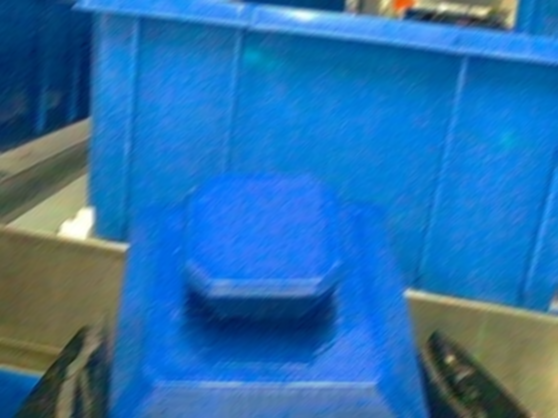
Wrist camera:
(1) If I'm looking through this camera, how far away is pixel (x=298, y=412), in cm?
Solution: About 7.8 centimeters
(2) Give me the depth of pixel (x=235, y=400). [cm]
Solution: About 7.7 centimeters
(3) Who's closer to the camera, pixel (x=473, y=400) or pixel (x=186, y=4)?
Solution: Pixel (x=473, y=400)
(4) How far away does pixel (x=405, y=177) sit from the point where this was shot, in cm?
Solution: About 43.3 centimeters
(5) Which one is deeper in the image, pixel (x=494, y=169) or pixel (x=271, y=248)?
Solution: Pixel (x=494, y=169)
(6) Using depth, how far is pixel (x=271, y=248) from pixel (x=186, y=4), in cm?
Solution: About 35.2 centimeters
